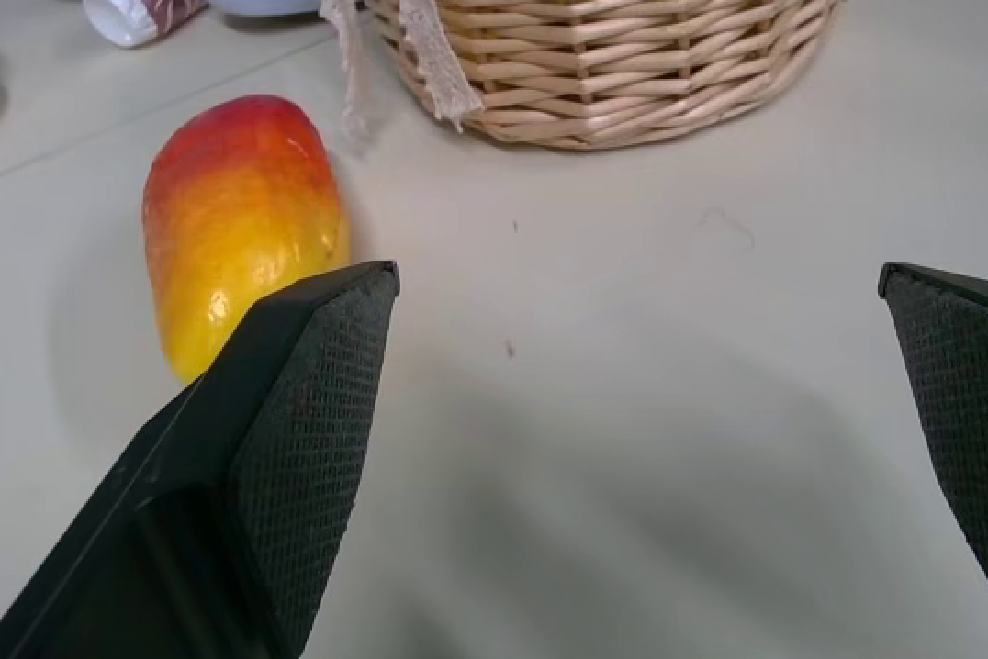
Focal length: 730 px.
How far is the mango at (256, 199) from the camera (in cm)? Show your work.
Actual size ~ 6.0 cm
Edges: (152, 281), (323, 149)
Size in pixels = sqrt((323 - 152)**2 + (281 - 149)**2) = 216 px
Distance = focal length * actual size / size in pixels = 730 * 6.0 / 216 = 20.3 cm
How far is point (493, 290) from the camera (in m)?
0.214
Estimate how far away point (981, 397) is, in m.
0.078
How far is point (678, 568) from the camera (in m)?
0.146
